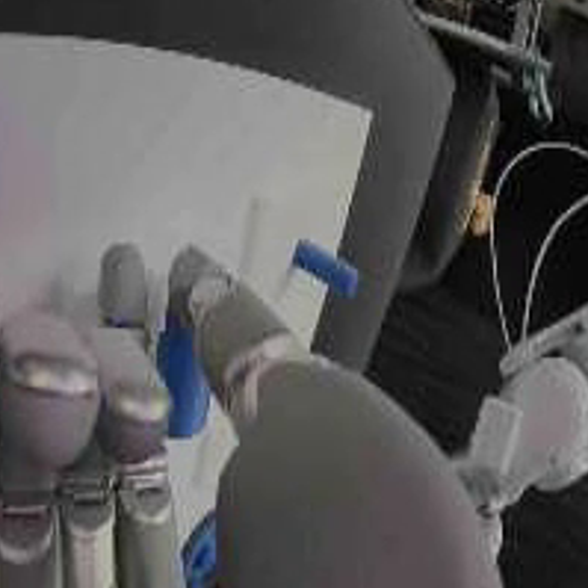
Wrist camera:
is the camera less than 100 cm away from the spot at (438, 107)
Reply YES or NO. YES
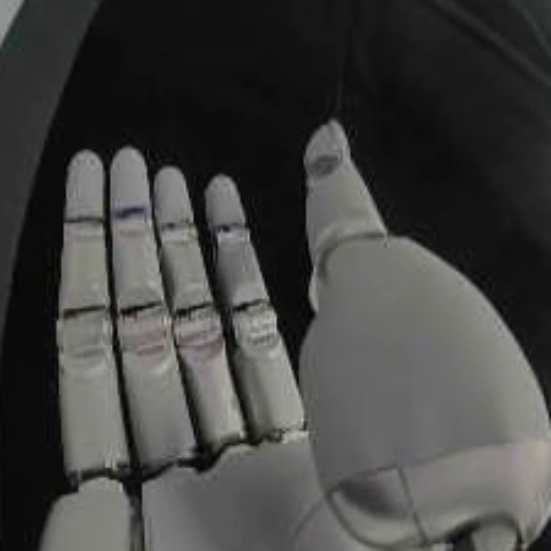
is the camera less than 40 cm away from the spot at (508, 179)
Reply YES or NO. NO
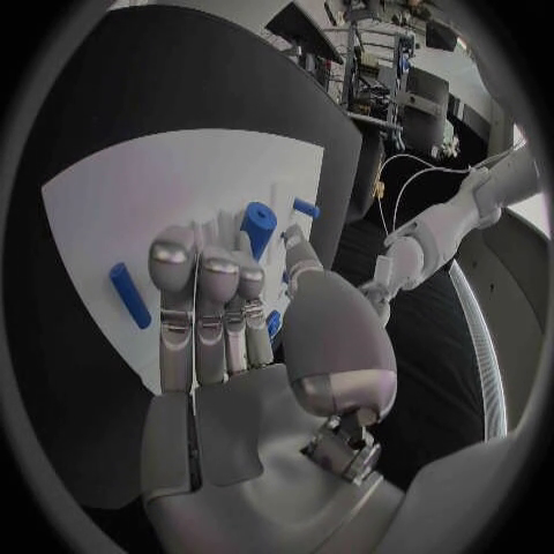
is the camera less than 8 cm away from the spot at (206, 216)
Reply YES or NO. NO
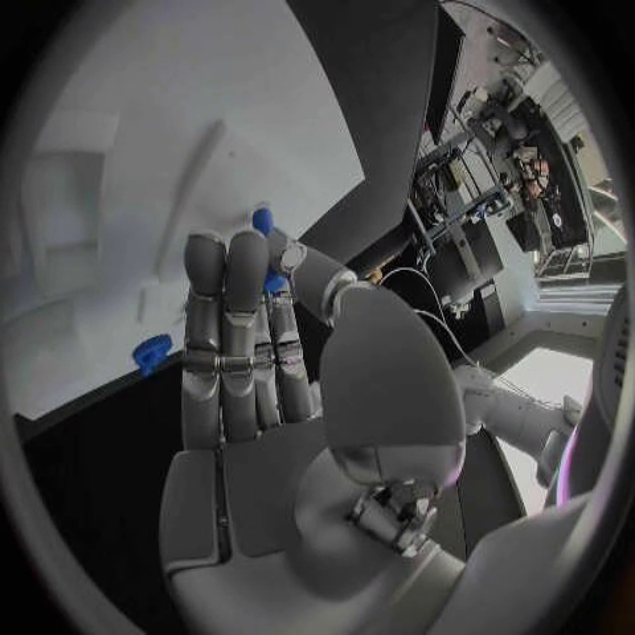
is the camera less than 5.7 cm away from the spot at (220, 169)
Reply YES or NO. NO
